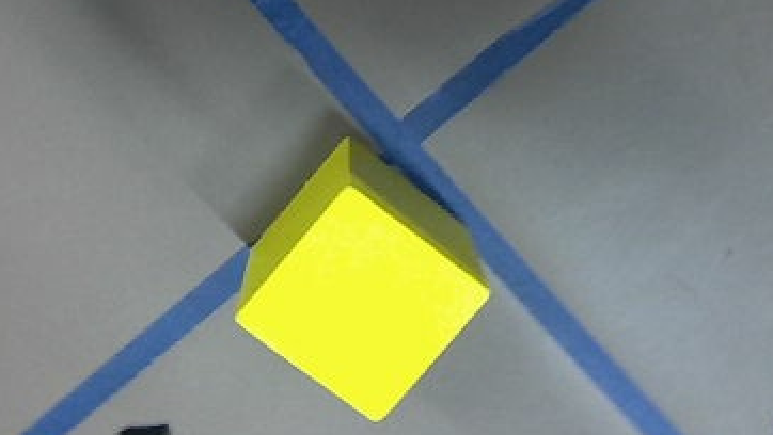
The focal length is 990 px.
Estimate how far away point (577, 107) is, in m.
0.306
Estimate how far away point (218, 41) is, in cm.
29.6
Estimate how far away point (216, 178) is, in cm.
30.4
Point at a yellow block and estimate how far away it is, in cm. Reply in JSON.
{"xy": [366, 280], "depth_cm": 25.9}
